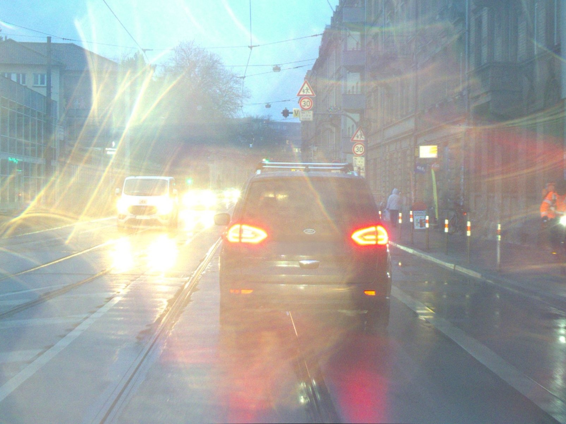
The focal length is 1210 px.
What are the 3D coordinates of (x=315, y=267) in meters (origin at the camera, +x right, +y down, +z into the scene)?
(0.32, 0.54, 11.69)

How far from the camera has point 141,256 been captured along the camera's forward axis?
1184cm

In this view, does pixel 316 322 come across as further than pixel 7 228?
No

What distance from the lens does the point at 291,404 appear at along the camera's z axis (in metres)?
11.8

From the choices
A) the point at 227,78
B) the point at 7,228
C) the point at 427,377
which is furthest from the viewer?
the point at 227,78

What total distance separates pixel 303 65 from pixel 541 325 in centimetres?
3343

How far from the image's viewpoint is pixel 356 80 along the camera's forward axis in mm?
53177

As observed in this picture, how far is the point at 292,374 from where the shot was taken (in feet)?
39.0

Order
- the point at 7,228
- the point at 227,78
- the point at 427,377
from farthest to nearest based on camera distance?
1. the point at 227,78
2. the point at 7,228
3. the point at 427,377

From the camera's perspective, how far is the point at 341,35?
2084 inches

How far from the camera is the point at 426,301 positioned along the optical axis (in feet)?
38.7

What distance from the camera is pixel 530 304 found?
68.7 ft

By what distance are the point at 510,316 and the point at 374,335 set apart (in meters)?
10.1

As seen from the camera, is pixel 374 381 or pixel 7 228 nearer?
pixel 374 381

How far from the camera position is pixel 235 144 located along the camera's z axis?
11886 mm

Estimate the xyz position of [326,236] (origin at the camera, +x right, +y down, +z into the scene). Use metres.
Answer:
(0.43, 0.24, 11.87)

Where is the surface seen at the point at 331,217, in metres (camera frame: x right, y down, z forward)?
(0.48, 0.06, 11.94)

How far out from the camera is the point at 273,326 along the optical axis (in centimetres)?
1191

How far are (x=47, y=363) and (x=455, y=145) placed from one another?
119ft

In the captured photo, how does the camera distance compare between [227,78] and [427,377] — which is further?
[227,78]

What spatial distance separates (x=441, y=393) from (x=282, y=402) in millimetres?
1547

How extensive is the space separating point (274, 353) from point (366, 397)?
3.22 ft

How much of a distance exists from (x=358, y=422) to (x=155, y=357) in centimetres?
206
